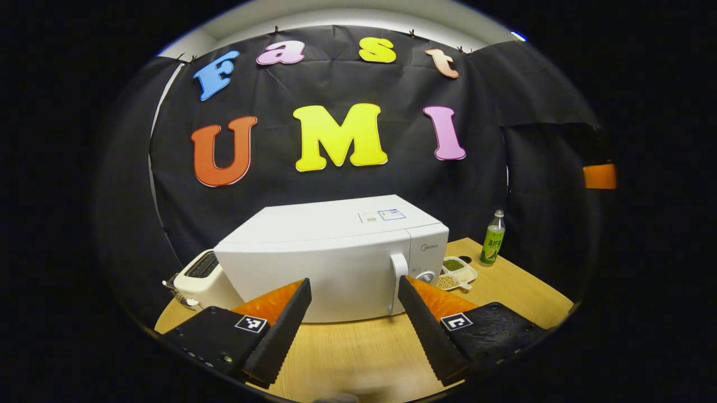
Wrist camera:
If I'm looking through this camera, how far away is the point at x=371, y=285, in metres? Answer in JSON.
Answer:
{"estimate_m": 0.255}
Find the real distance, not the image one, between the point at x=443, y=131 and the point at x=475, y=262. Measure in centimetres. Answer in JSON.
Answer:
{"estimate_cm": 60.4}
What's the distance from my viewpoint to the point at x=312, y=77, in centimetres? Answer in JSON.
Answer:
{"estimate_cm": 52.0}
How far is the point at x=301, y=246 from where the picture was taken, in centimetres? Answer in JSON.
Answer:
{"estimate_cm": 22.6}
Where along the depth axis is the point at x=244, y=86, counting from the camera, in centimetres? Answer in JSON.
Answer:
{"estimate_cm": 45.4}
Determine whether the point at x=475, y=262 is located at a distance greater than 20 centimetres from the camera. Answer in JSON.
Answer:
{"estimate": true}
